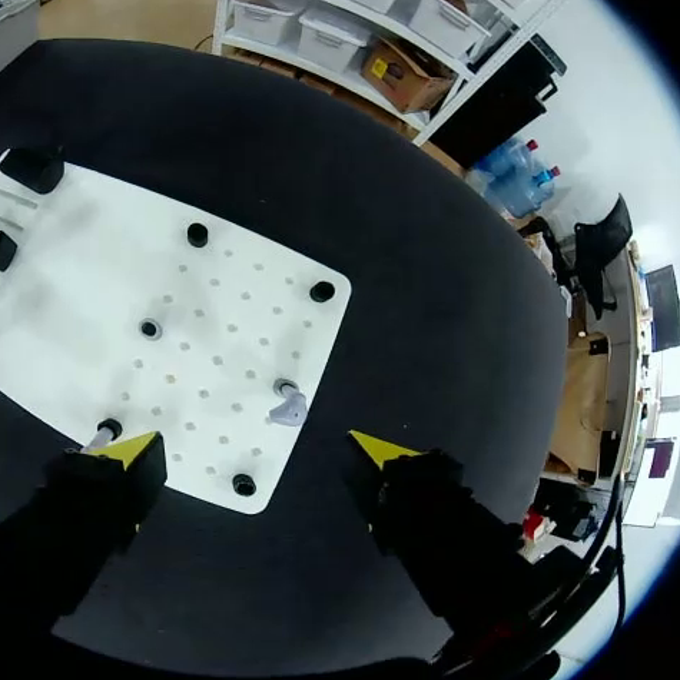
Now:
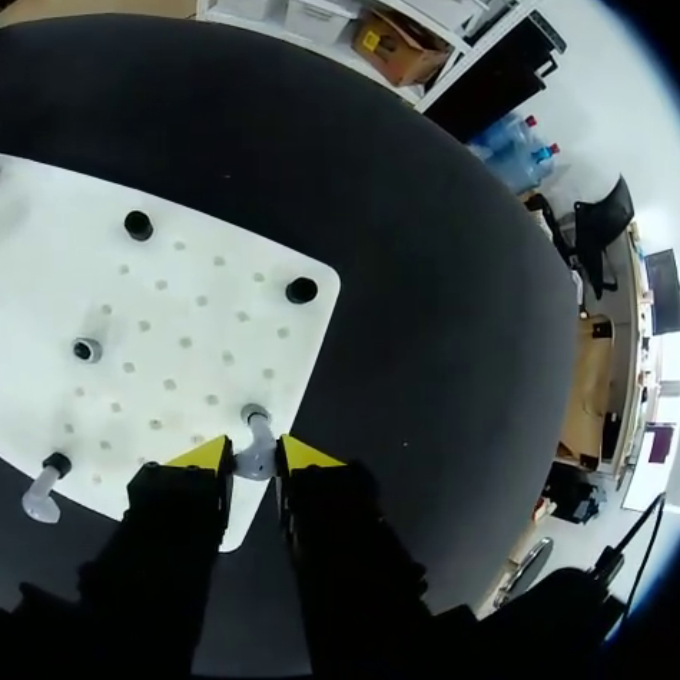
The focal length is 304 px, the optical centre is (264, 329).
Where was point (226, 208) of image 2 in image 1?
[264, 226]
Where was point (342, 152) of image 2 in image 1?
[354, 184]
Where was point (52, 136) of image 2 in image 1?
[112, 152]
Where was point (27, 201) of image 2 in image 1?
[95, 205]
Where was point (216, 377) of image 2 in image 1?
[255, 356]
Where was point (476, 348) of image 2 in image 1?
[465, 347]
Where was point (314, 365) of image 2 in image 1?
[331, 350]
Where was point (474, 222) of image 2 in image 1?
[464, 242]
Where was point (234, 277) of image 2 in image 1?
[270, 279]
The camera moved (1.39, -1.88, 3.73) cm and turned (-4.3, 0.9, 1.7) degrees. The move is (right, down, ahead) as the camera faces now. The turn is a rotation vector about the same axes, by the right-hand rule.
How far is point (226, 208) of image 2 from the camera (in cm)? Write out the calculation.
Match in image 1: (264, 226)
Lens distortion: too large to triangulate
Depth ≈ 14.2 cm
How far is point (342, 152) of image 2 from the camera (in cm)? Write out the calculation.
Match in image 1: (354, 184)
Lens distortion: too large to triangulate
Depth ≈ 15.8 cm
